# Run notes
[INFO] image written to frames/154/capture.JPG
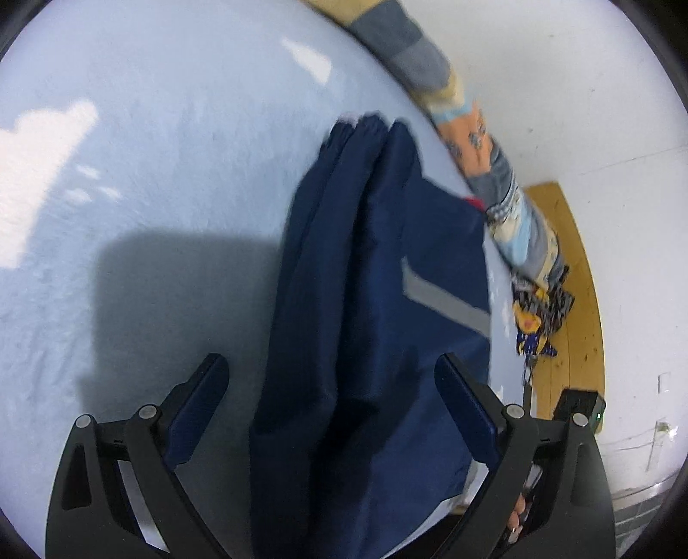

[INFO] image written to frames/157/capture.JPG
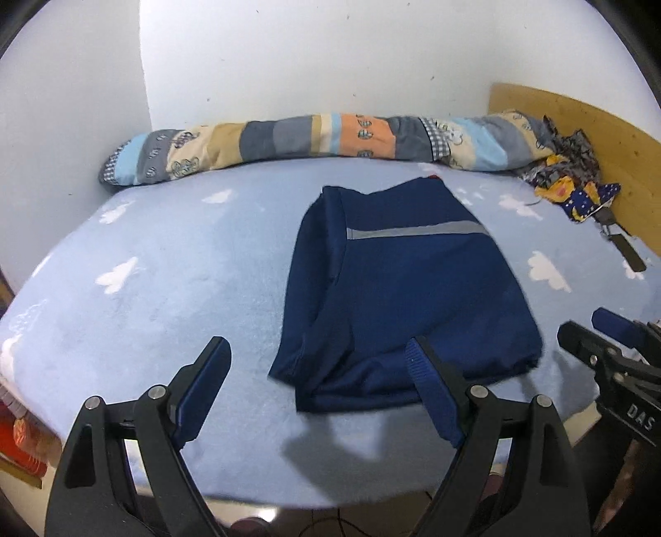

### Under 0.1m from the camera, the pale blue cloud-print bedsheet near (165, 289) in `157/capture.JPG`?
no

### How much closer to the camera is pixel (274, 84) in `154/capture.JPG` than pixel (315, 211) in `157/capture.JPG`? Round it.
0.15m

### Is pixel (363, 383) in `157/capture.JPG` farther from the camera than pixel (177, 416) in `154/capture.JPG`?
yes

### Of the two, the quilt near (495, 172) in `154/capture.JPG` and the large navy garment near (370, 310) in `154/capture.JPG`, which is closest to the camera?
the large navy garment

